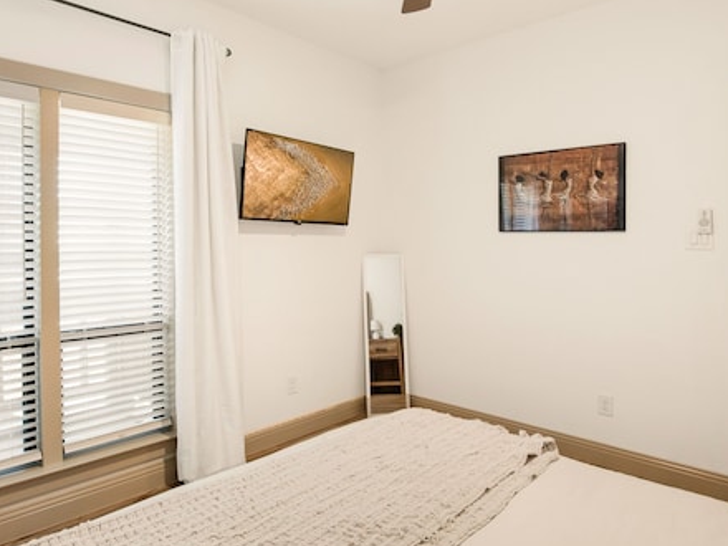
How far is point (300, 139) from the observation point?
10.9 ft

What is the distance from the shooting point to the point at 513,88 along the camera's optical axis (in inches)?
131

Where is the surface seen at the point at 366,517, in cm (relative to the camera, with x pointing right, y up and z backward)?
(0, -69, -144)

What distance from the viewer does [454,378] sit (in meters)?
3.72

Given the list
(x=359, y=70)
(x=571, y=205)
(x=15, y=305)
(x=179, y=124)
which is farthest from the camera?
(x=359, y=70)

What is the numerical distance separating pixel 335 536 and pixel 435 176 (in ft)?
9.32

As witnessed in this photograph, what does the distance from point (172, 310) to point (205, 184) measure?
0.71 m

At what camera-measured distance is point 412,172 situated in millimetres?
3850

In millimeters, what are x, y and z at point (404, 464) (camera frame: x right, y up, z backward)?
(137, -669, -1785)

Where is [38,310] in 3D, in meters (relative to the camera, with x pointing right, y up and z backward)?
(-1.50, -0.17, -2.20)

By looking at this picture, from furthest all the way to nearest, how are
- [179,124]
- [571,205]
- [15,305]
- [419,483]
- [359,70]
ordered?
[359,70] > [571,205] > [179,124] > [15,305] > [419,483]

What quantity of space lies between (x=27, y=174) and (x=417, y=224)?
2572 mm

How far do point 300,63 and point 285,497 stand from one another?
2.79 meters

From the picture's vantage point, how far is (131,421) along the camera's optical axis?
2561 millimetres

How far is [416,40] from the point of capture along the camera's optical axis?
3.43 m

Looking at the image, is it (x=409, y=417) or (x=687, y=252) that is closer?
(x=409, y=417)

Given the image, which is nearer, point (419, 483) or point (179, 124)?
point (419, 483)

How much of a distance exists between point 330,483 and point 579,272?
85.9 inches

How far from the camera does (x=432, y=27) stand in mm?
3217

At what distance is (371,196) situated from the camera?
3.96 metres

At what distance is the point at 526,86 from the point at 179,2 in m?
2.18

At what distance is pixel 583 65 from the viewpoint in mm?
3062

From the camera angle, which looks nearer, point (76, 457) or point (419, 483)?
point (419, 483)
